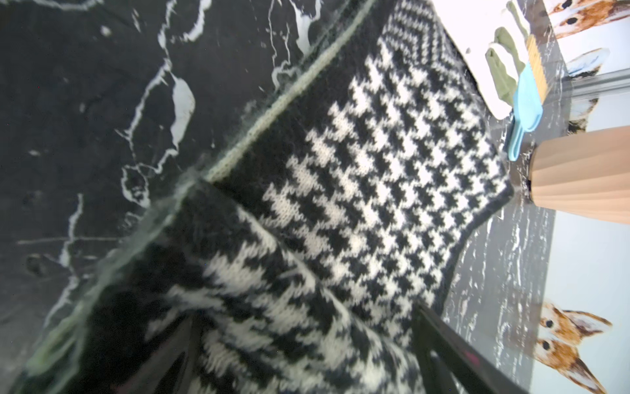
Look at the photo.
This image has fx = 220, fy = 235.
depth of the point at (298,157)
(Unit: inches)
4.7 in.
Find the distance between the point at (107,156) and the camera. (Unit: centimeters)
8.3 cm.
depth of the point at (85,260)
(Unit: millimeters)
82 mm.
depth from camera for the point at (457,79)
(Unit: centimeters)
19.4 cm.
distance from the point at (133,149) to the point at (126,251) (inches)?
1.5 in.
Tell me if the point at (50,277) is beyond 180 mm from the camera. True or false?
False.
